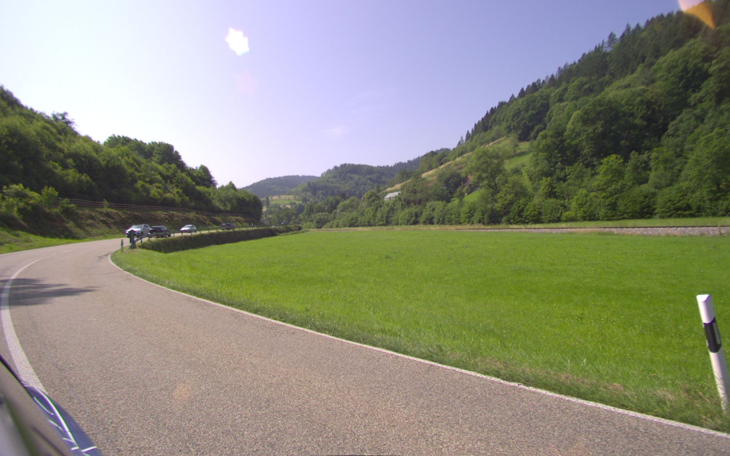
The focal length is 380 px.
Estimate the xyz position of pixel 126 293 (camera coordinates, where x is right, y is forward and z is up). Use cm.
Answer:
(-572, 930, -159)

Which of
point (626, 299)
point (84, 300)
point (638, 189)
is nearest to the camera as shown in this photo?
point (84, 300)

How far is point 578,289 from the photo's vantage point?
47.6 feet

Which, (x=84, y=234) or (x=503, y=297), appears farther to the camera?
(x=84, y=234)

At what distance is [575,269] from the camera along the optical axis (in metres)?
19.0

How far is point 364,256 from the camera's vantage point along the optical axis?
32.0m

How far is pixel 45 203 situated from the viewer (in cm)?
5147

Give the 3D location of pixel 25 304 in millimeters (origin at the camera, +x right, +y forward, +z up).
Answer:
(-6912, 7855, -1564)

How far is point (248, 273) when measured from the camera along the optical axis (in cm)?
2474

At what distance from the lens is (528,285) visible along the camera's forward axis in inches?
613

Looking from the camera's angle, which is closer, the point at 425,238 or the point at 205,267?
the point at 205,267

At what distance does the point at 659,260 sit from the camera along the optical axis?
19576mm

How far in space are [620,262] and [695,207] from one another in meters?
64.8

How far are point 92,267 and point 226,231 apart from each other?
63875mm

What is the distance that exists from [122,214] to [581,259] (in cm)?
6487

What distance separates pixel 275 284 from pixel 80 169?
6511cm

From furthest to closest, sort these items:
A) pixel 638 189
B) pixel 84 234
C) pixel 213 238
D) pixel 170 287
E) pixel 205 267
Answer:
1. pixel 638 189
2. pixel 213 238
3. pixel 84 234
4. pixel 205 267
5. pixel 170 287

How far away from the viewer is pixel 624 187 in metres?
79.7

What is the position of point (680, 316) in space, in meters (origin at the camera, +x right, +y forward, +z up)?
(8.43, 9.97, -2.29)

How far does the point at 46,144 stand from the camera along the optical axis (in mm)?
61601

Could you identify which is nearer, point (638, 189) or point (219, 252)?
point (219, 252)

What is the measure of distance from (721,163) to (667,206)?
978 centimetres

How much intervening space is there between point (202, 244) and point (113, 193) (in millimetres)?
17934
